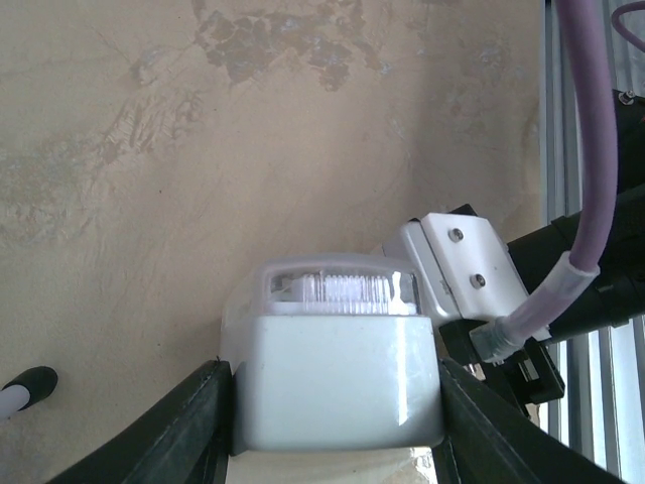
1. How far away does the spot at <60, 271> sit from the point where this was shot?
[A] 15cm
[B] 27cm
[B]
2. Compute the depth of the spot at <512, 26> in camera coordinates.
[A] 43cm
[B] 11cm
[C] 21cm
[A]
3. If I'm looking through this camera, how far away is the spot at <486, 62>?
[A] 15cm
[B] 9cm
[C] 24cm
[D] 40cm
[D]
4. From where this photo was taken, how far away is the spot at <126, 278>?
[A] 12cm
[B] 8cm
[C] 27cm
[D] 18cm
[C]
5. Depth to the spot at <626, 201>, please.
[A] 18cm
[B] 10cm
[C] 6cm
[A]
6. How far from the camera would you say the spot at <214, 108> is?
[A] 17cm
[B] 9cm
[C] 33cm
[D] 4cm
[C]
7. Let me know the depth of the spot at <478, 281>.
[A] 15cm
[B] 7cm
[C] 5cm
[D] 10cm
[A]
